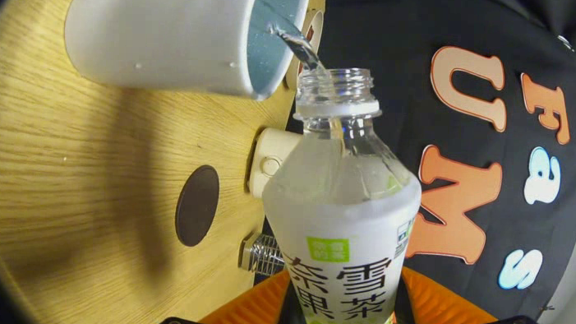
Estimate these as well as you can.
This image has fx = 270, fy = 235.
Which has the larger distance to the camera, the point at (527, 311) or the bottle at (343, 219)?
the point at (527, 311)
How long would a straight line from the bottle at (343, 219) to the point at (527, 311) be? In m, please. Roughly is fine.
1.24 metres
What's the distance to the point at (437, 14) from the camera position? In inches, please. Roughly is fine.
27 inches
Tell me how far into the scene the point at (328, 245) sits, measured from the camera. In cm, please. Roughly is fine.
8 centimetres
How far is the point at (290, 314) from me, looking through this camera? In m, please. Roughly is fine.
0.10 metres
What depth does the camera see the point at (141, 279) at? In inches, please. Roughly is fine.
7 inches
